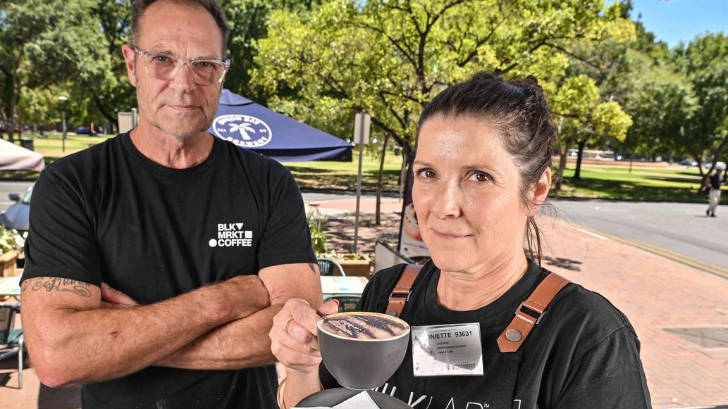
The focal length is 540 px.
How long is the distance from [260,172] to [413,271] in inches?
30.3

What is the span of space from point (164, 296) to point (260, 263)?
1.13 ft

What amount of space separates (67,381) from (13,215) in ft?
34.9

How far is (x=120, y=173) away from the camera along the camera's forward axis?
74.1 inches

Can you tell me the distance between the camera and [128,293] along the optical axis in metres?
1.80

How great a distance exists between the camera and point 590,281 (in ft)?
32.9

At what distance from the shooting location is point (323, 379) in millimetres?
1544

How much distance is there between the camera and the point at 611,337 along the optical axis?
1.16m

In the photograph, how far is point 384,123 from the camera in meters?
11.0

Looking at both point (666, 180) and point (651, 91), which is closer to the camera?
point (651, 91)

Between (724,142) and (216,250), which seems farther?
(724,142)

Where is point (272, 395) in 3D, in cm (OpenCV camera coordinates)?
(-34, 71, 198)

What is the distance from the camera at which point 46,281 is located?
5.52 feet

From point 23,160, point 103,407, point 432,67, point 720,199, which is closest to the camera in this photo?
point 103,407

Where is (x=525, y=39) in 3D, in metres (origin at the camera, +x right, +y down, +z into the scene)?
(2.93, -3.00, 9.80)

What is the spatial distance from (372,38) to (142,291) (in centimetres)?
923

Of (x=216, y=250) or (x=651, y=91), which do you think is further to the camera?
(x=651, y=91)

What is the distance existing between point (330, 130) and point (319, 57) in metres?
7.99

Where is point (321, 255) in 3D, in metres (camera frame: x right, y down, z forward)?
(-0.63, 0.76, 7.87)

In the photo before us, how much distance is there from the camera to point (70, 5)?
25.7m

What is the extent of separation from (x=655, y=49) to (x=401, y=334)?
59.5m

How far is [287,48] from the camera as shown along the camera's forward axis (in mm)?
10689

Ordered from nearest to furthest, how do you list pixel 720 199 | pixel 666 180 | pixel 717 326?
pixel 717 326 < pixel 720 199 < pixel 666 180
